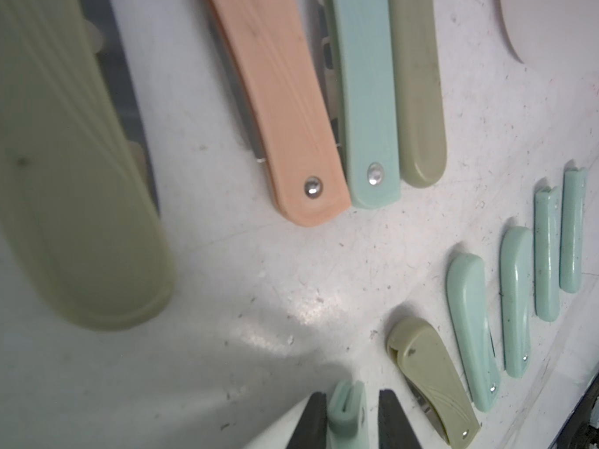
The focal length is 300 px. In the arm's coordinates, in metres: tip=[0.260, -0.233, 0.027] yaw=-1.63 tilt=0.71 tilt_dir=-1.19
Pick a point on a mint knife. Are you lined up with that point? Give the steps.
Mint knife: at (345, 422)
Where the gripper would land if lowered straight down: (319, 382)
Offset right in the picture ≈ 0.000 m
Offset up in the picture ≈ -0.007 m
Picture right, in the arm's axes = (cos(yaw), sin(yaw)) = (cos(-1.63), sin(-1.63)) = (-0.059, -0.998)
Picture up, in the arm's axes = (-sin(yaw), cos(yaw)) = (0.998, -0.059)
Move = offset right × picture right + offset up × picture up = 0.000 × (-0.059, -0.998) + (-0.007) × (0.998, -0.059) = (-0.007, 0.000) m
Target = tip + move = (0.260, -0.233) + (-0.007, 0.000) = (0.253, -0.233) m
Distance to move = √((-0.007)² + 0.000²) = 0.007 m
Lined up (within 0.02 m)? 0.007 < 0.02, so yes
